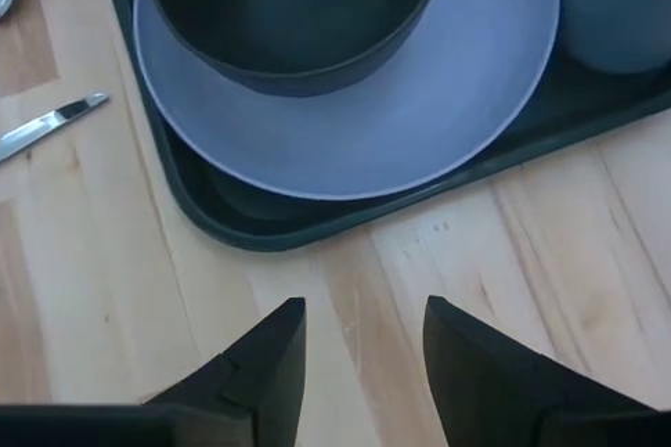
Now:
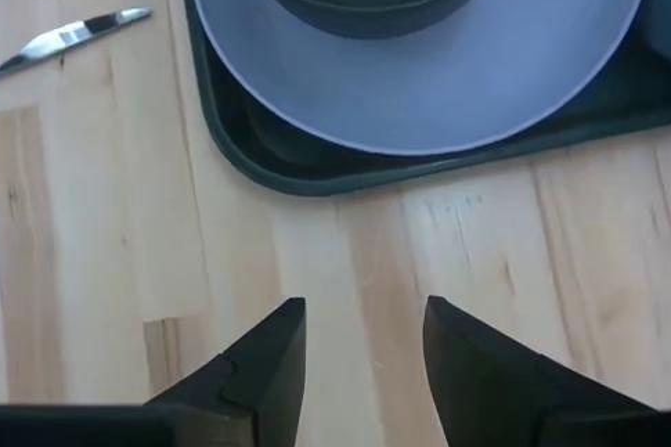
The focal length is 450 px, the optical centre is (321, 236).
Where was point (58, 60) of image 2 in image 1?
[25, 154]
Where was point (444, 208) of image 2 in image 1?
[414, 240]
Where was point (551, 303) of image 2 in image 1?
[532, 317]
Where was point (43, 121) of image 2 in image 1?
[17, 214]
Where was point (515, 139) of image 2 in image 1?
[469, 165]
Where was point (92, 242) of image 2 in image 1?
[77, 326]
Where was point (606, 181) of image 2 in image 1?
[564, 191]
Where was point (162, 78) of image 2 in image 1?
[127, 157]
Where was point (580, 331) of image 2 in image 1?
[565, 340]
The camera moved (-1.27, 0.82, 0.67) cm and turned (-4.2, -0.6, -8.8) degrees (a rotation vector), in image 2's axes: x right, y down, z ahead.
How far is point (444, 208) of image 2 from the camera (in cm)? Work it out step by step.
In image 1: (414, 240)
Lens distortion: small
Corrected for the turn = (414, 240) rotated by (4.2, 0.6, 8.8) degrees = (420, 222)
Disparity in x = 420 - 444 = -24 px
Pixels from centre = 420 - 321 = 99 px
Depth = (focal length × move right - pixels from centre × move ahead) / disparity = (450 × (-1.27) - 99 × 0.67) / (-24) = (-571.5 - 66.33) / (-24) = -637.83 / (-24) = 26.6 cm
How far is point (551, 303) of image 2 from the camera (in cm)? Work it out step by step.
In image 1: (532, 317)
Lens distortion: small
Corrected for the turn = (532, 317) rotated by (4.2, 0.6, 8.8) degrees = (523, 315)
Disparity in x = 523 - 551 = -28 px
Pixels from centre = 523 - 321 = 202 px
Depth = (focal length × move right - pixels from centre × move ahead) / disparity = (450 × (-1.27) - 202 × 0.67) / (-28) = (-571.5 - 135.34) / (-28) = -706.84 / (-28) = 25.2 cm
